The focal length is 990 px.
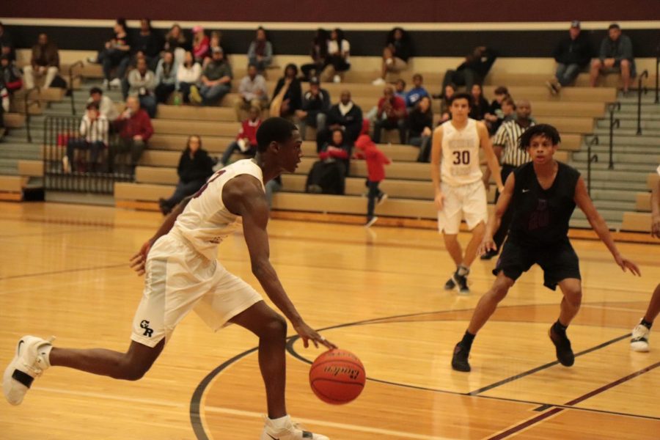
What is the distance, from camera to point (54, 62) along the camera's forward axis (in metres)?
23.9

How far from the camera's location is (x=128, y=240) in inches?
565

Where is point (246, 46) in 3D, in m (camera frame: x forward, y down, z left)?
(23.70, -4.13, 2.00)

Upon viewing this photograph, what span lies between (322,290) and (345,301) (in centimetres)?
64

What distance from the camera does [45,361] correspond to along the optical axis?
5.01m

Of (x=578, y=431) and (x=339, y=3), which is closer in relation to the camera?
(x=578, y=431)

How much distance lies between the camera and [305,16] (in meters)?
23.2

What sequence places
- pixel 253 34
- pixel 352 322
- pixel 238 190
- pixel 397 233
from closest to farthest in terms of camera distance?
pixel 238 190 → pixel 352 322 → pixel 397 233 → pixel 253 34

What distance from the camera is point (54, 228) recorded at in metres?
15.7

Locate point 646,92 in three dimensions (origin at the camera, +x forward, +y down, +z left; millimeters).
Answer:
(18984, -2443, -6041)

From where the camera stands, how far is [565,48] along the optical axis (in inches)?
770

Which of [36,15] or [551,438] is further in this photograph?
[36,15]

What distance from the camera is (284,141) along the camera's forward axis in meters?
4.88

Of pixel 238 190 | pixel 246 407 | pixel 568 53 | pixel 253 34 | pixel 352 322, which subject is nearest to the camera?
pixel 238 190

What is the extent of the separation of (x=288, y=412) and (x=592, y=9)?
16578mm

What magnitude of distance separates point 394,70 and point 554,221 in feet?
49.4

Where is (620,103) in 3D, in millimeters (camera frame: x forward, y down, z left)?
(18734, -2190, -5478)

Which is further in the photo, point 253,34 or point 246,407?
point 253,34

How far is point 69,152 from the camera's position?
20609 millimetres

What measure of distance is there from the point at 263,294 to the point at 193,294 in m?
5.45

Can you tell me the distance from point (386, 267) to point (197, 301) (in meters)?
7.39

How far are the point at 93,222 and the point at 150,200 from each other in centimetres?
297

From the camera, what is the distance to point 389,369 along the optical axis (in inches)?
267
